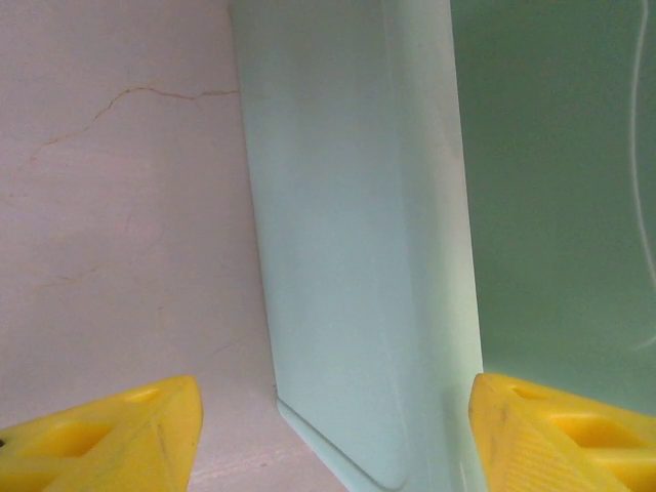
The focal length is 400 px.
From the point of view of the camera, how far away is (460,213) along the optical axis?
0.321 ft

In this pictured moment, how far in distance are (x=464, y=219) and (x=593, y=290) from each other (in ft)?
0.834

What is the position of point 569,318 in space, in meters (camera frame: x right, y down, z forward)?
(0.183, 0.055, 0.304)

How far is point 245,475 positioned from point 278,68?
25.1cm

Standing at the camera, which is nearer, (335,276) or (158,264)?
(335,276)

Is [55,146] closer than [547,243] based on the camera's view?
Yes

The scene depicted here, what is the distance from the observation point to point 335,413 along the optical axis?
17.7 cm

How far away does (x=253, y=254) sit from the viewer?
0.271 m

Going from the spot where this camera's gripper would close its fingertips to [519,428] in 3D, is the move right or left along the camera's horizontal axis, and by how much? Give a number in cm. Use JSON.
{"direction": "right", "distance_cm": 3.2}

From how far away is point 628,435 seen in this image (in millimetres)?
65

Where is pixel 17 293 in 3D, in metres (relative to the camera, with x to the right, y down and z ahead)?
(-0.160, 0.025, 0.205)

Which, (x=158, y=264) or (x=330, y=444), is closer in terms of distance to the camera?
(x=330, y=444)

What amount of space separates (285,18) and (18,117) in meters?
0.148

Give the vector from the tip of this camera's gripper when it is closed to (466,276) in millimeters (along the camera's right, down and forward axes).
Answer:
(33, -27, 6)

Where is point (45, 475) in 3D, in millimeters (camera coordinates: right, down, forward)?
(-42, 34, 59)

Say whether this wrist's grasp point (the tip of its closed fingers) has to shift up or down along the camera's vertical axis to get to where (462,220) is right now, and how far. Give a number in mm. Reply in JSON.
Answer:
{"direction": "up", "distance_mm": 41}

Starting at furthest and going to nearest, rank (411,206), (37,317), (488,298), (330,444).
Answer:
(488,298), (37,317), (330,444), (411,206)

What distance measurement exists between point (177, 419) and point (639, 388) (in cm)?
30.9

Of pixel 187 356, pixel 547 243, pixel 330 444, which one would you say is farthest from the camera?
pixel 547 243

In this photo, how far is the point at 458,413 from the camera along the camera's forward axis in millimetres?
102

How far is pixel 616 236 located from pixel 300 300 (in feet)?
0.756

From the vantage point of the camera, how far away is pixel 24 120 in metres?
0.207

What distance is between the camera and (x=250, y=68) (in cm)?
23.5

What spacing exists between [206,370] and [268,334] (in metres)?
0.046

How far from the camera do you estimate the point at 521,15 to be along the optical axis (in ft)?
1.011

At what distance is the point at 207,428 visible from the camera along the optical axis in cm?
25.4

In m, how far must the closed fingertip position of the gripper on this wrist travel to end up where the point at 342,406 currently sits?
0.082
